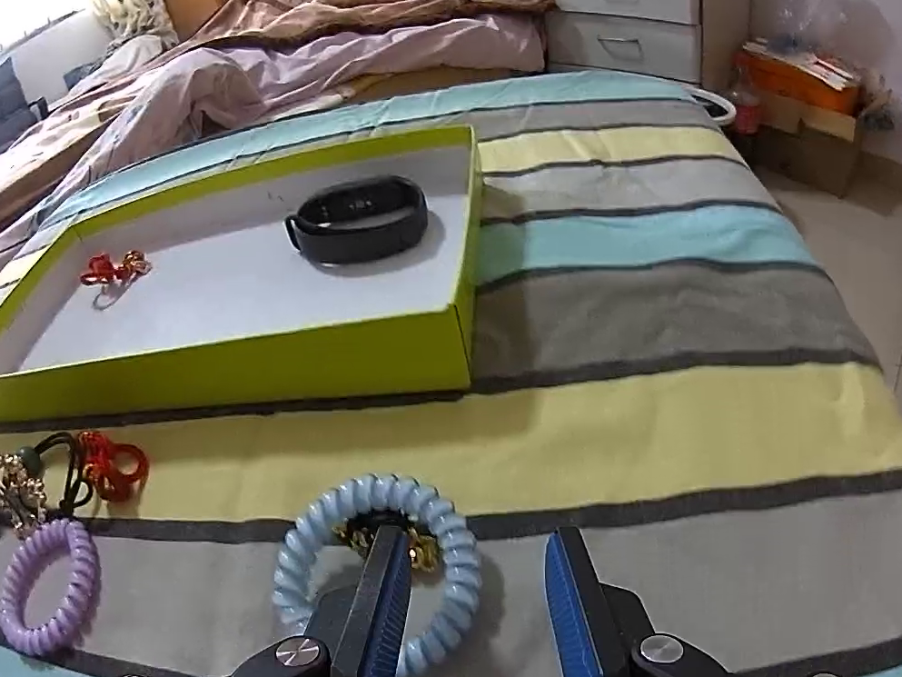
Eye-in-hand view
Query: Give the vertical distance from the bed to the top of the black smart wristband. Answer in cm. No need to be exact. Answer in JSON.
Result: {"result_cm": 2}
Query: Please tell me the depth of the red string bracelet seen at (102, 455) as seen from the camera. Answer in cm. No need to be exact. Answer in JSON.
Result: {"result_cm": 17}
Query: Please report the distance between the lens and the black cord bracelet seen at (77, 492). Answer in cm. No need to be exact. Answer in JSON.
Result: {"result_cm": 17}
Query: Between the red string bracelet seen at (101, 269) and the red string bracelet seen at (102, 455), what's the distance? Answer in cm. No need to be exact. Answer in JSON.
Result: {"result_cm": 16}
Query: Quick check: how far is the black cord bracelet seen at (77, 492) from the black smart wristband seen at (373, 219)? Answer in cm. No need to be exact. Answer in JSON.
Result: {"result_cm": 18}
